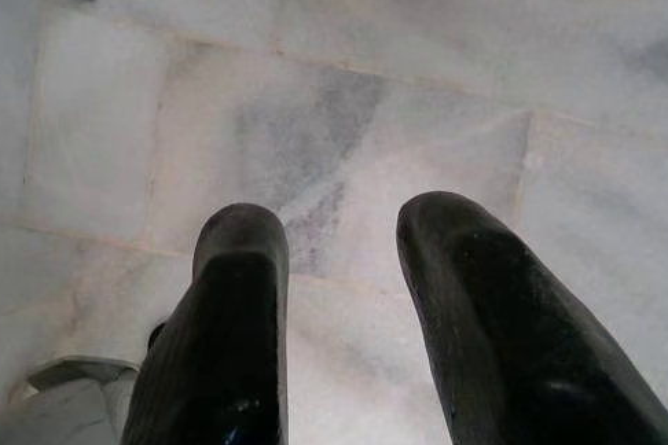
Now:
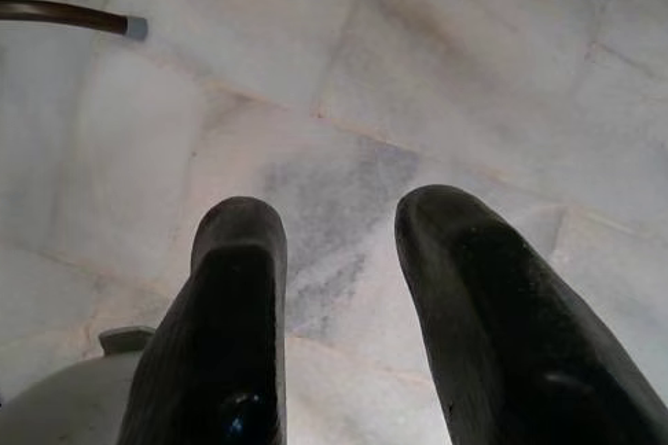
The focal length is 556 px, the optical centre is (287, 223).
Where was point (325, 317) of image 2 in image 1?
[313, 249]
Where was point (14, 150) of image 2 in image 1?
out of view
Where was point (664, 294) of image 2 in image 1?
[638, 182]
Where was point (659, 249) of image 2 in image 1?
[626, 139]
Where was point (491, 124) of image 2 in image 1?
[448, 39]
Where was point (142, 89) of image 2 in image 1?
[99, 49]
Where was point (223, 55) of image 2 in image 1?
[176, 5]
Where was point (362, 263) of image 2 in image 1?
[341, 190]
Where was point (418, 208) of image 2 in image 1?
on the gripper
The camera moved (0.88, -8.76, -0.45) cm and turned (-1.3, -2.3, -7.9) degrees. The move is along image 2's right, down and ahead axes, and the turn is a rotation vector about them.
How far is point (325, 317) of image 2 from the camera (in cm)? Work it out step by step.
Match in image 1: (313, 249)
Lens distortion: small
Corrected for the turn = (313, 249) rotated by (1.3, 2.3, 7.9) degrees = (332, 241)
Shift in y = 241 - 317 = -76 px
Pixels from centre = 241 - 223 = 18 px
Depth = (focal length * move down - pixels from centre * move ahead) / shift = (556 * (-8.76) - 18 * (-0.45)) / (-76) = (-4870.56 - (-8.1)) / (-76) = -4862.46 / (-76) = 64.0 cm
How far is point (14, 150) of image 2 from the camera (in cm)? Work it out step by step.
Match in image 1: out of view, so can't triangulate
Depth by eye ≈ 65.3 cm
